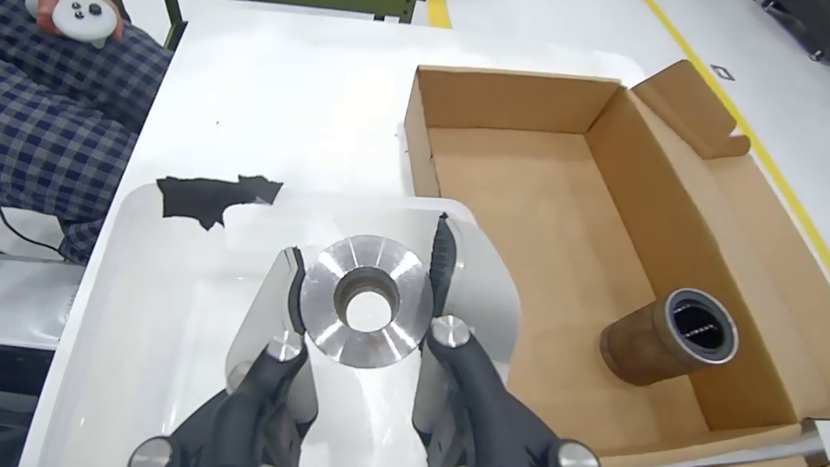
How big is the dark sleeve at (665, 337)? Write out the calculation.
Real size ~ 8.7 cm
Endpoints: (601, 356), (732, 318)
Size in the image = sqrt((732 - 601)**2 + (356 - 318)**2) = 136 px
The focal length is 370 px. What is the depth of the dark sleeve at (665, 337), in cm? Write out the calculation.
Distance = focal length * real size / size in the image = 370 * 8.7 / 136 = 23.7 cm
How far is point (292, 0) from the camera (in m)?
0.78
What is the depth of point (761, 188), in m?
0.42
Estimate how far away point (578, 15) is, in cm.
187.7
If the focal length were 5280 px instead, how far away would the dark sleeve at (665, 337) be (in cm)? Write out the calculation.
Distance = focal length * real size / size in the image = 5280 * 8.7 / 136 = 337.8 cm
